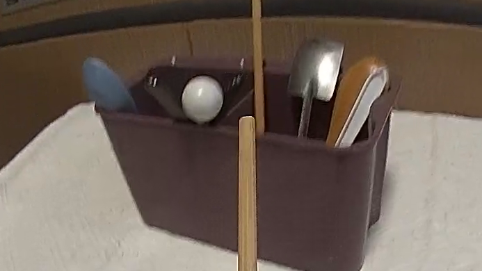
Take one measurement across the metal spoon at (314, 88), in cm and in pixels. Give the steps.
Actual span ≈ 3.1 cm
Edges: (288, 83), (334, 92)
Span in the image = √((334 - 288)² + (92 - 83)²) = 47 px
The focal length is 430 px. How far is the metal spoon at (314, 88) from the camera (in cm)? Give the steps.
Depth = focal length × actual span / span in the image = 430 × 3.1 / 47 = 28.4 cm
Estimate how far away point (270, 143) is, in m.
0.220
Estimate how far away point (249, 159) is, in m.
0.166
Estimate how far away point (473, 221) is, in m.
0.286
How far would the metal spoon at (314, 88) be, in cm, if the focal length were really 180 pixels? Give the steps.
Depth = focal length × actual span / span in the image = 180 × 3.1 / 47 = 11.9 cm
